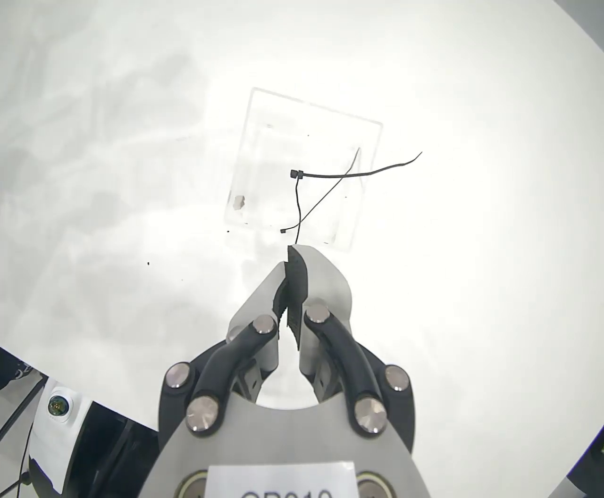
Give me the range from the camera to the small brown chip seen at 238,203. Give it in meters. Just the number.
0.199
Give me the range from the camera to the surface at 120,205. Give it in meters. Just the number.
0.192
Give me the range from the camera to the surface at 517,294. Give it in meters. Just the number.
0.222
Give me the range from the camera to the surface at 345,141. Give it in meters. Just the number.
0.200
Give me the range from the camera to the surface at 69,172. Give it in meters. Just the number.
0.186
Give me the range from the camera to the surface at 100,164. Give it in meters. Just the number.
0.188
What depth does the camera see the surface at 114,298 at, in meters? Just the number.
0.199
